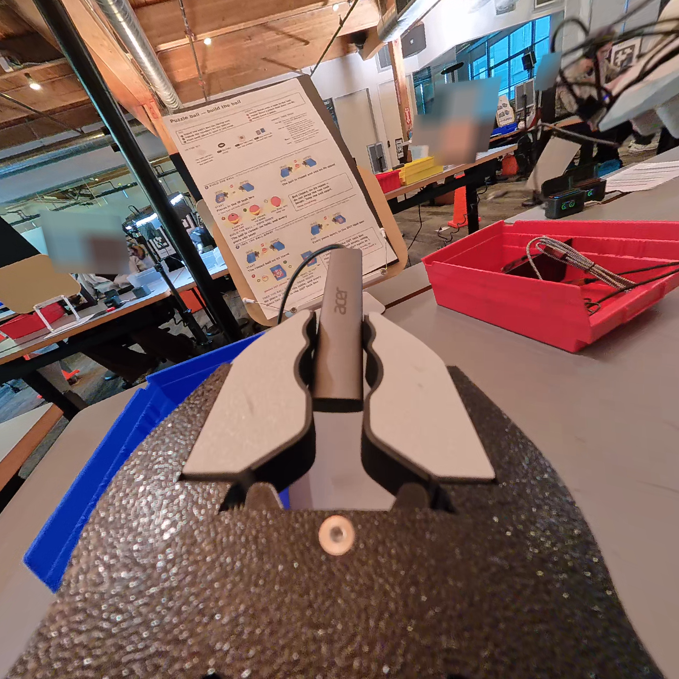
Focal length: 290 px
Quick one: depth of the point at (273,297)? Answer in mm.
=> 525 mm
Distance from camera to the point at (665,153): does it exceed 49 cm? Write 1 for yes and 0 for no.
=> 1
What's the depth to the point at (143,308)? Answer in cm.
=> 172.3 cm
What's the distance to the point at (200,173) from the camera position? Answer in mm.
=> 532 mm
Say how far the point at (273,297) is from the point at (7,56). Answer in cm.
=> 600.6 cm
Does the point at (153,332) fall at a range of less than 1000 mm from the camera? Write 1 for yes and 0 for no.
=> 0
